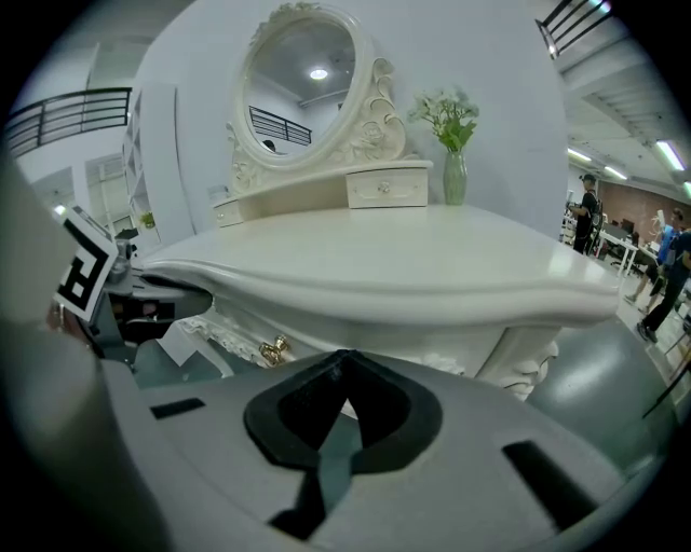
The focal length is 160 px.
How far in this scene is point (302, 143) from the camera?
0.440m

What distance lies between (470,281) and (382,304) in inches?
1.69

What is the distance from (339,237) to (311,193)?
0.377 metres

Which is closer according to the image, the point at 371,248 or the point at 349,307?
the point at 349,307

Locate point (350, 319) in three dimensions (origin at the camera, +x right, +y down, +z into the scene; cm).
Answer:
(0.1, 2.5, 7.7)

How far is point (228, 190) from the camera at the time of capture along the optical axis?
576 millimetres

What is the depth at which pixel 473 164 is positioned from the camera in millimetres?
319

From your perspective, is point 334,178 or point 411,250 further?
point 334,178

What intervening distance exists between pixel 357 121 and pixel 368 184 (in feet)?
0.723

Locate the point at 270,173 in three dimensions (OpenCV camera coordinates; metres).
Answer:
(-0.271, -0.338, 0.482)

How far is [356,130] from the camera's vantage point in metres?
0.355

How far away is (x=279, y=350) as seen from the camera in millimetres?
144

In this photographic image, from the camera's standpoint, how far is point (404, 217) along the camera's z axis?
21.3 centimetres

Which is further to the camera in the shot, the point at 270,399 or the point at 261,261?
the point at 261,261

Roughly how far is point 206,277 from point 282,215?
390mm

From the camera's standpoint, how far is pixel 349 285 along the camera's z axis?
7.7 cm

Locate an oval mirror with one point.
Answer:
(300,81)

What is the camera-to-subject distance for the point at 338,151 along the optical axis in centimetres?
39.9
